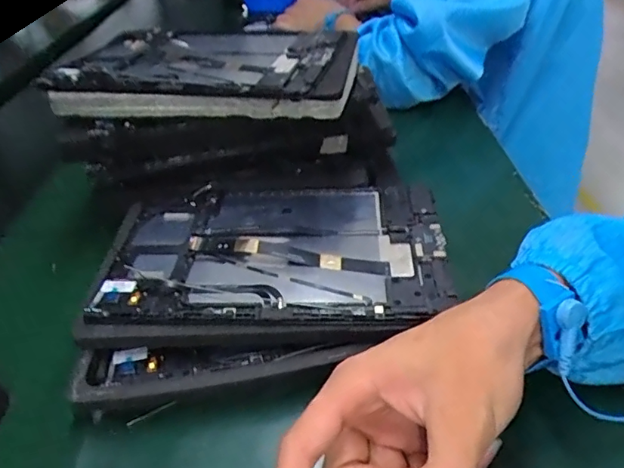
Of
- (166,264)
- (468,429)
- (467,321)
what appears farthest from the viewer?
(166,264)

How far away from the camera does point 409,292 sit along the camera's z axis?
33.3 cm

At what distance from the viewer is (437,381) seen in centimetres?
24.5

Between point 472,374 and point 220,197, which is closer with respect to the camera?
point 472,374

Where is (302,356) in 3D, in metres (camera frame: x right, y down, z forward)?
(-0.006, 0.077, 0.322)

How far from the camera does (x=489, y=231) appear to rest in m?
0.75

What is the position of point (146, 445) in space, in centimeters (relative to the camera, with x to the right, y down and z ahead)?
(-9.8, 12.5, 30.6)

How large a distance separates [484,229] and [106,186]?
524 mm

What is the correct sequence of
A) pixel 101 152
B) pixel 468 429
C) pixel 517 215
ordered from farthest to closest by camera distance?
pixel 517 215 → pixel 101 152 → pixel 468 429

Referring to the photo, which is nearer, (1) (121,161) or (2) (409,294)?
(2) (409,294)

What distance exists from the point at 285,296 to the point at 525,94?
0.56 metres

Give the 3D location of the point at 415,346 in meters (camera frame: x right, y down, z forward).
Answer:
(0.052, 0.057, 0.260)

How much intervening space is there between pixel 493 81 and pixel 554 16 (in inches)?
4.29

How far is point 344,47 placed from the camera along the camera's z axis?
0.46 meters

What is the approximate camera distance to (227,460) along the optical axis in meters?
0.30

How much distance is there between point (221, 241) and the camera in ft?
1.26

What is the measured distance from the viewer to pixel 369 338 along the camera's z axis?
32.0 centimetres

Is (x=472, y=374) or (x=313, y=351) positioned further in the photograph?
(x=313, y=351)

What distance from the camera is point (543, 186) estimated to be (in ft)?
2.82

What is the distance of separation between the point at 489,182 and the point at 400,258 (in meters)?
0.43

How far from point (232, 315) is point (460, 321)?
143 millimetres

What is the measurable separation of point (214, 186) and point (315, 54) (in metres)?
0.14

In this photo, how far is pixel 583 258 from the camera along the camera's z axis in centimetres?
28.0
